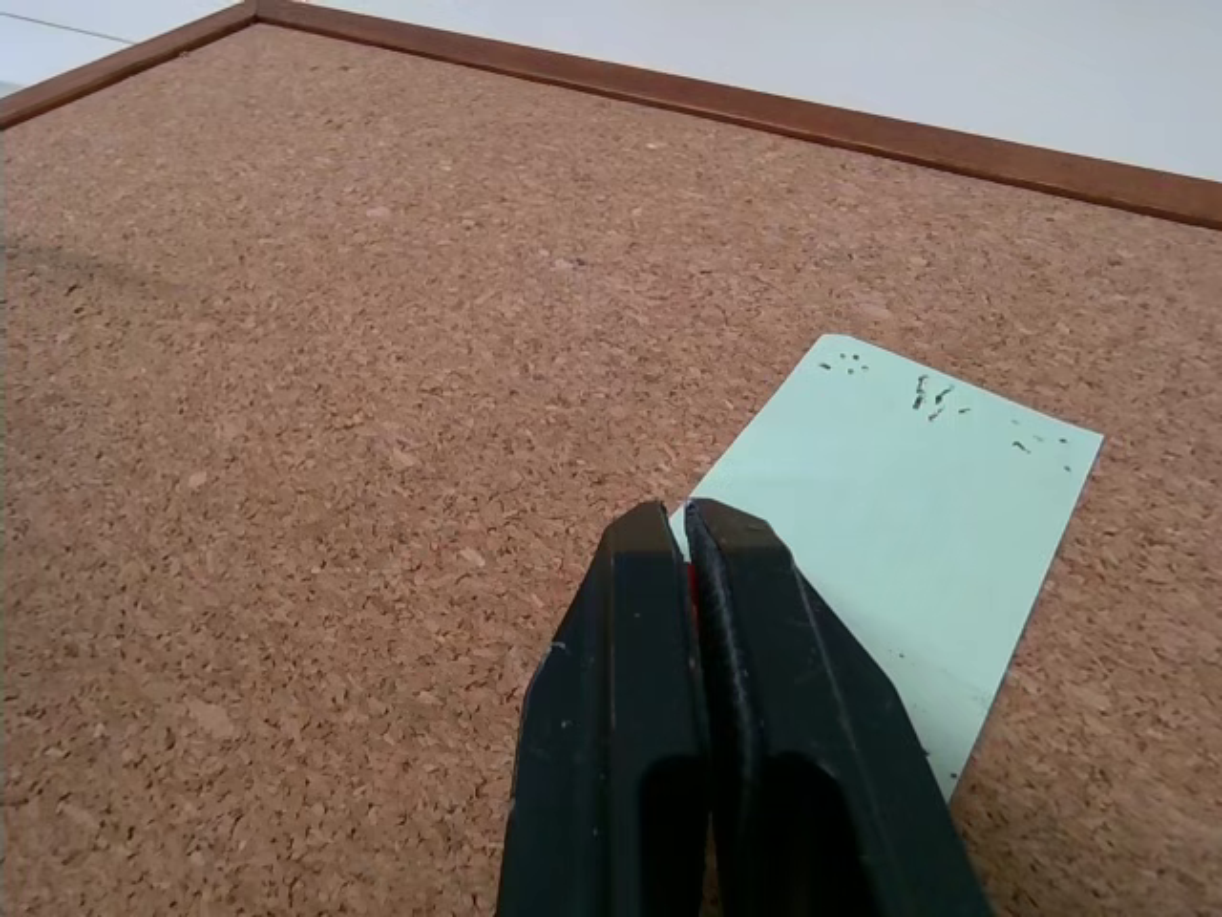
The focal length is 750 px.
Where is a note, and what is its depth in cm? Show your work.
Location: (896, 514)
Endpoints: (701, 479), (1026, 618)
Span in pixels = √((1026 - 701)² + (618 - 479)²) = 353 px
Real span ≈ 5.1 cm
Distance from the camera = focal length × real span / span in pixels = 750 × 5.1 / 353 = 10.8 cm
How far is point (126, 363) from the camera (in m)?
0.150
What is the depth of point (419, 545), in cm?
11.7
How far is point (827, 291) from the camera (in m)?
0.154
